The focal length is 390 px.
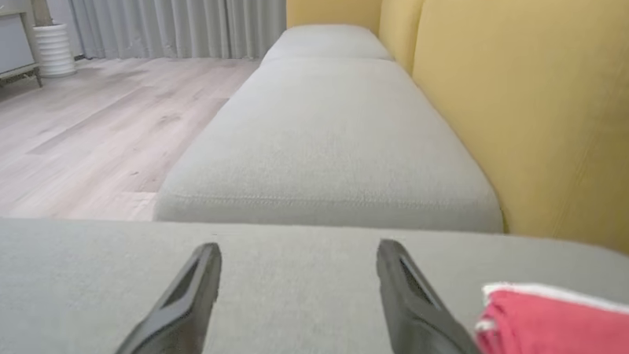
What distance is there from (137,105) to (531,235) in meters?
2.226

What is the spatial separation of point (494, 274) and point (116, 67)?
3688 mm

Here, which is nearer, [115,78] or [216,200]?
[216,200]

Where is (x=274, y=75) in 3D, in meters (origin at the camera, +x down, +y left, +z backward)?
(-0.308, 0.122, -1.219)

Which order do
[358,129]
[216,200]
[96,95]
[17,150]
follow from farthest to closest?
[96,95], [17,150], [358,129], [216,200]

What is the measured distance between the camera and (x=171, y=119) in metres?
2.021

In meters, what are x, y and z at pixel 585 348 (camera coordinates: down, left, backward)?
(0.092, -0.145, -0.202)

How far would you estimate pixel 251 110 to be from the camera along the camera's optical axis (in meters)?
0.887

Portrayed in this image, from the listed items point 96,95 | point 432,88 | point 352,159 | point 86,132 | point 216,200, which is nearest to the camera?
point 216,200

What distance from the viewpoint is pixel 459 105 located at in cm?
91.4

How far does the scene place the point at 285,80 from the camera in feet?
3.723

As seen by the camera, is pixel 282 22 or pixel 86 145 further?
pixel 282 22

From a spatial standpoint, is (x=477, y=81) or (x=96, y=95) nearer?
(x=477, y=81)

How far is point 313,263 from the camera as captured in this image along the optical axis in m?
0.368

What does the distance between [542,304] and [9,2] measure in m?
3.724

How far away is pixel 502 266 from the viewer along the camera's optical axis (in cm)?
38.5

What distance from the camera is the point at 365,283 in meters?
0.342

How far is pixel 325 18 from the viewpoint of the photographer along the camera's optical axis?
2.717 meters

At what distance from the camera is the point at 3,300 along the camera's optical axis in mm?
307

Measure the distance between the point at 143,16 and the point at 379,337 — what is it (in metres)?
3.969

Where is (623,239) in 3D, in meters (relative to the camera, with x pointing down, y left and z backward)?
(0.081, -0.403, -0.509)

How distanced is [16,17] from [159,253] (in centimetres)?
296.8

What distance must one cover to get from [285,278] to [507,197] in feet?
1.446
